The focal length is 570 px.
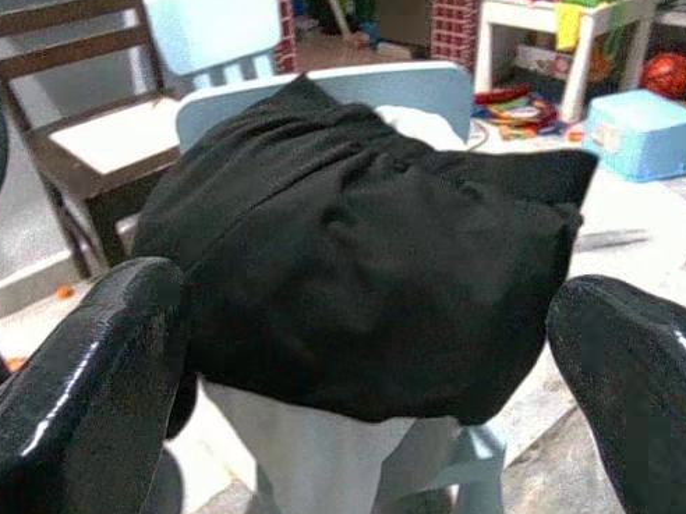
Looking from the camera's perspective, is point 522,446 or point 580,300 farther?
point 522,446

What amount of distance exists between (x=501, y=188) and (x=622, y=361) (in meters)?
0.376

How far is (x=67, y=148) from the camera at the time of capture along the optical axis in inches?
41.51

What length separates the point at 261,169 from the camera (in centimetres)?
45.3

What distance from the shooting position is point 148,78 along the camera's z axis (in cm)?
130.6

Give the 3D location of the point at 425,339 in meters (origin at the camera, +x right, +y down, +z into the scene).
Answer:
(0.053, 0.053, 0.366)

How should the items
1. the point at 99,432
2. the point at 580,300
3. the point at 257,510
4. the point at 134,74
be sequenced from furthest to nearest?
the point at 134,74
the point at 257,510
the point at 580,300
the point at 99,432

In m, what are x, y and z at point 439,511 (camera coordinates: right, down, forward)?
(0.151, 0.396, 0.882)

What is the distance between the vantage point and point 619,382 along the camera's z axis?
0.080m

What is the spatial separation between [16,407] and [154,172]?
37.56 inches

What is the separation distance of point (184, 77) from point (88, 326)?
1.418 meters

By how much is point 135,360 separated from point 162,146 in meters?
1.025

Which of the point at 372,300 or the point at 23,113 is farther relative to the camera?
the point at 23,113

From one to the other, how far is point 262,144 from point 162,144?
2.039 ft

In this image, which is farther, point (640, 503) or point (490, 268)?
point (490, 268)

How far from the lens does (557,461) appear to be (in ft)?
3.074

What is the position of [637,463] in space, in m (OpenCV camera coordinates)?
(0.040, 0.028, 0.078)

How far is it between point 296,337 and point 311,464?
133 mm

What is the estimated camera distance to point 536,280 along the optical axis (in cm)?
37.5

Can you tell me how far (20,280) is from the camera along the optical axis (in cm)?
129.5

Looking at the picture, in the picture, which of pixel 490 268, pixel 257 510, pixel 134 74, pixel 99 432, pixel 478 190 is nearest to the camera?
pixel 99 432

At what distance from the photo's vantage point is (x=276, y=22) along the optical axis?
57.41 inches

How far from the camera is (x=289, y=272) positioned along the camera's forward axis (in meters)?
0.380
